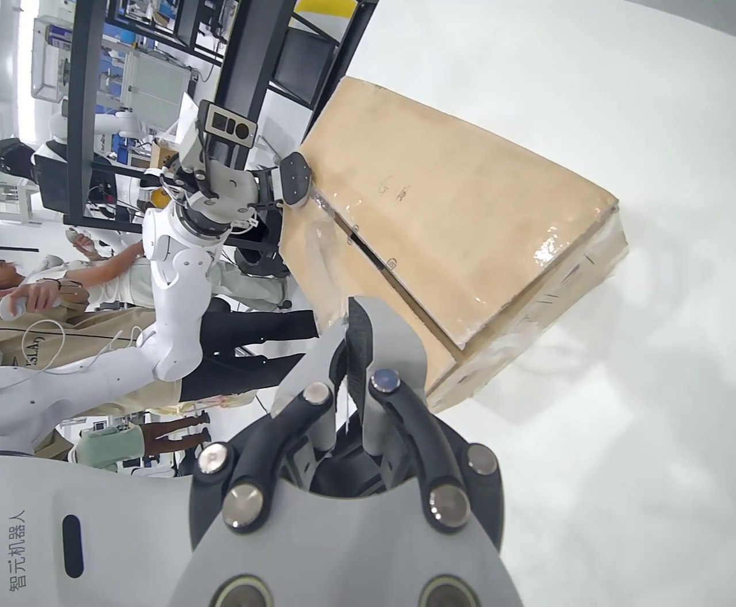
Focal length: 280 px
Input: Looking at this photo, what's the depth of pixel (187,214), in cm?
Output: ~34.0 cm
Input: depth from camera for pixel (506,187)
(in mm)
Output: ~181 mm
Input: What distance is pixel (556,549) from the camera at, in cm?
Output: ~29.2 cm
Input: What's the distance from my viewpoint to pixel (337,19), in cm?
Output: ~150.0 cm
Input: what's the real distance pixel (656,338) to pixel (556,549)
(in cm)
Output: ~25.9 cm
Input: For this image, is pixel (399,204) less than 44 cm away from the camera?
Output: Yep
